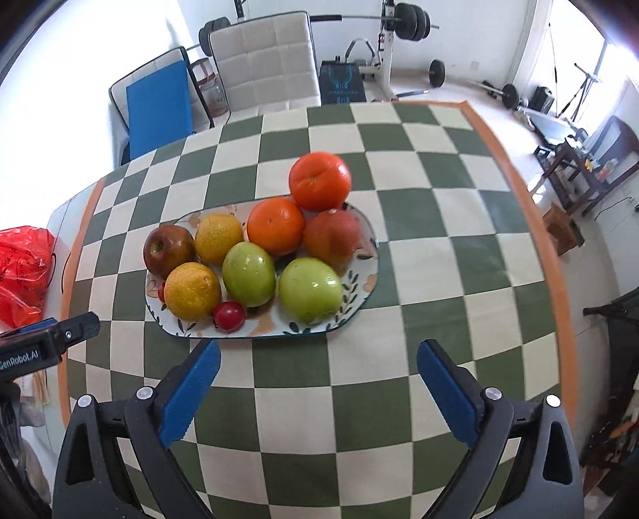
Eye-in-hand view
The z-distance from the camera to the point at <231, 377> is 23.1cm.
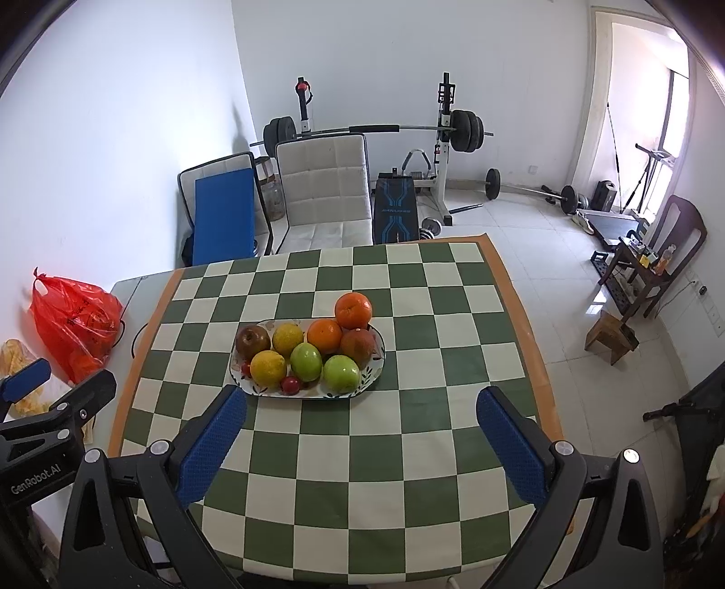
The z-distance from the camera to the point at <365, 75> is 152.7cm.
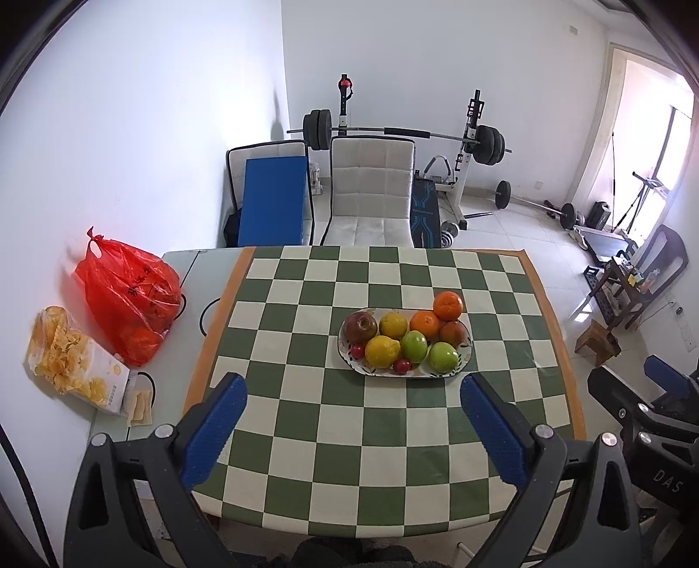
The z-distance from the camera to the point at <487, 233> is 194.0cm.
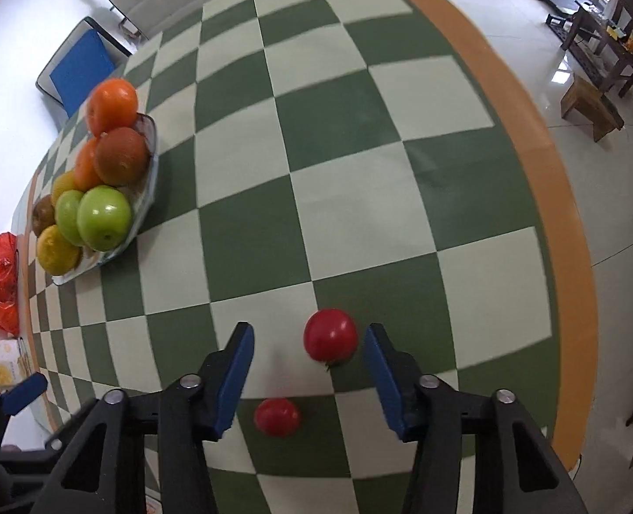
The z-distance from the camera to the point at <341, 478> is 14.6cm.
